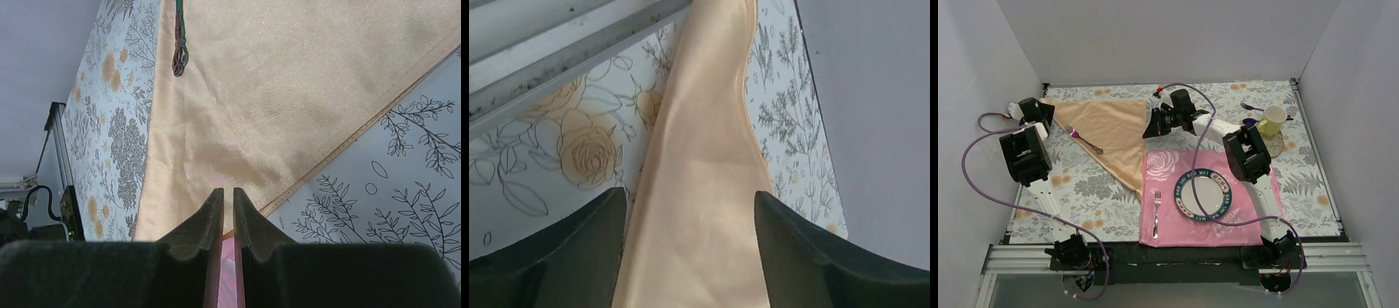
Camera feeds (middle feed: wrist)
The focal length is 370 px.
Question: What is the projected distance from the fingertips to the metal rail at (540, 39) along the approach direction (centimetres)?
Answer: 5.4 cm.

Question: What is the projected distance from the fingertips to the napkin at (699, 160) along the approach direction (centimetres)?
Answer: 4.3 cm.

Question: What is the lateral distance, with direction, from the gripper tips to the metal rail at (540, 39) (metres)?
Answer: Left 0.063 m.

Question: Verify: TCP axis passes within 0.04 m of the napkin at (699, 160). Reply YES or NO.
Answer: YES.

